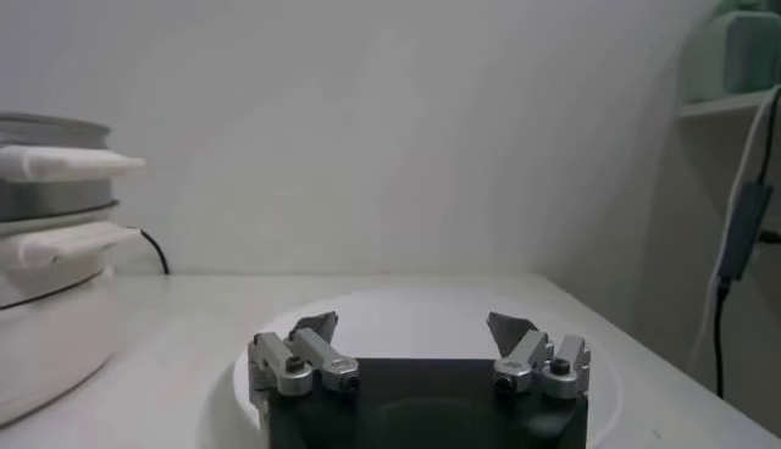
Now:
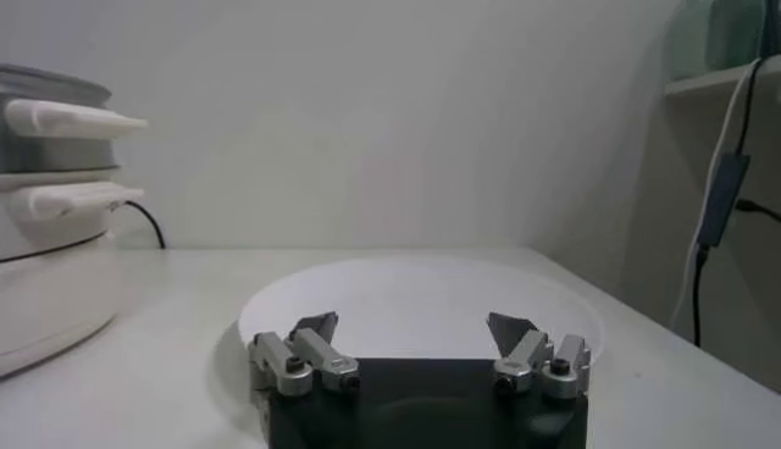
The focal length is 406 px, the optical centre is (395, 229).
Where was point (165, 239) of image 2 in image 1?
[169, 265]
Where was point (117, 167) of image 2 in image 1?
[116, 203]
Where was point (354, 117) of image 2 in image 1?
[360, 143]
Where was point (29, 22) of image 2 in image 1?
[41, 51]
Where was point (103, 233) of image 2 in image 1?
[99, 272]
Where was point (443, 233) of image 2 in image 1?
[451, 260]
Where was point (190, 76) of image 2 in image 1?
[197, 102]
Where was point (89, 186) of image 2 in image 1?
[83, 229]
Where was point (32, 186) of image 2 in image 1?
[23, 233]
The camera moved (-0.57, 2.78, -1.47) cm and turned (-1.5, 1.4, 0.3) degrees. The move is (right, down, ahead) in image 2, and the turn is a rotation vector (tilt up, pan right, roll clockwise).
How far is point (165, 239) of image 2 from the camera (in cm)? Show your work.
Same point in image 1: (169, 265)
Lens distortion: small
With the camera's turn undone = (169, 265) rotated by (1.5, -1.4, -0.3) degrees = (156, 256)
Parallax in y = 256 - 239 = 17 px
Pixels from centre = 256 - 229 = 27 px
Depth = (focal length × move down - pixels from centre × move ahead) / parallax = (406 × 2.78 - 27 × (-1.47)) / 17 = (1128.68 - (-39.69)) / 17 = 1168.37 / 17 = 68.7 cm
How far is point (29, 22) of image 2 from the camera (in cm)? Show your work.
Same point in image 1: (41, 51)
Lens distortion: small
With the camera's turn undone = (41, 51) rotated by (1.5, -1.4, -0.3) degrees = (18, 36)
Parallax in y = 36 - 22 = 14 px
Pixels from centre = 36 - 229 = -193 px
Depth = (focal length × move down - pixels from centre × move ahead) / parallax = (406 × 2.78 - (-193) × (-1.47)) / 14 = (1128.68 - 283.71) / 14 = 844.97 / 14 = 60.4 cm
